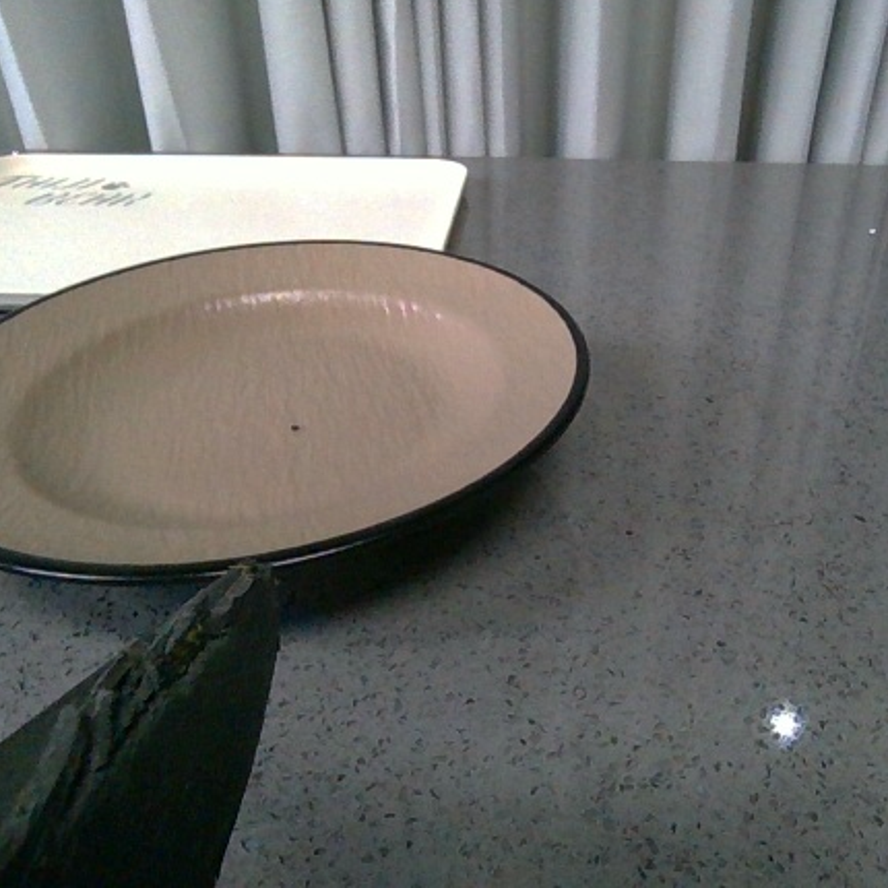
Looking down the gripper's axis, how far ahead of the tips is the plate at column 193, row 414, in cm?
18.3 cm
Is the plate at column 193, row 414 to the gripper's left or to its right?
left
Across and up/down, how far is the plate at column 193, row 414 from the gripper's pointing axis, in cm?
left 13.2 cm, then down 8.5 cm
